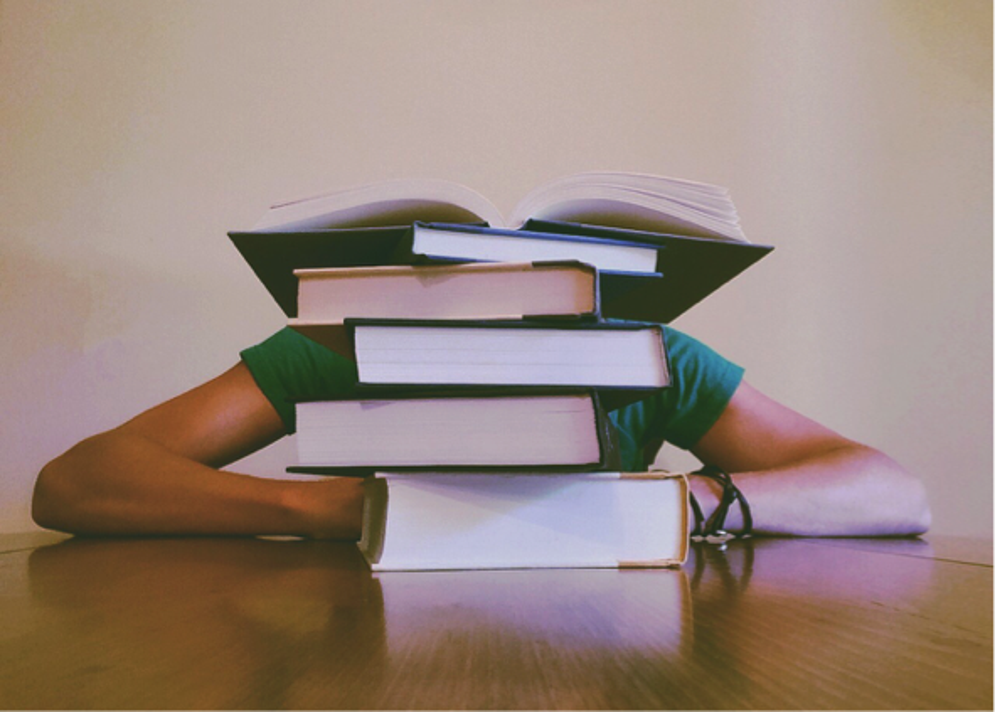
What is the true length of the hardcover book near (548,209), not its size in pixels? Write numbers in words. Fourteen inches
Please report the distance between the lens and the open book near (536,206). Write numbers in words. Twenty-three inches
